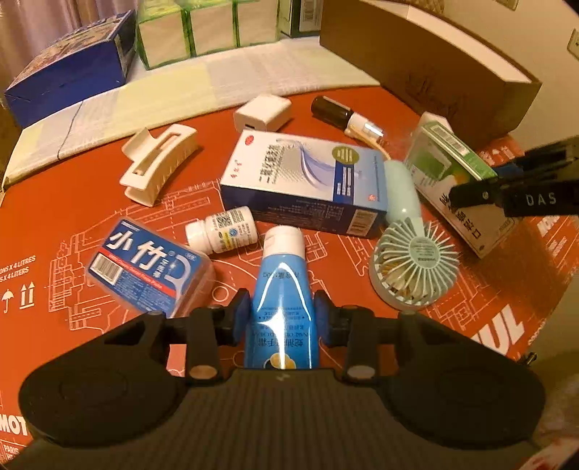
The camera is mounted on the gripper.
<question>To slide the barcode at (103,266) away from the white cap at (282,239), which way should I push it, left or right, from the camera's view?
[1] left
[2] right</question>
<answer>[1] left</answer>
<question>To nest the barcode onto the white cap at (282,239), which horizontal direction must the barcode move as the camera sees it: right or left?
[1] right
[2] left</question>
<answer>[1] right</answer>
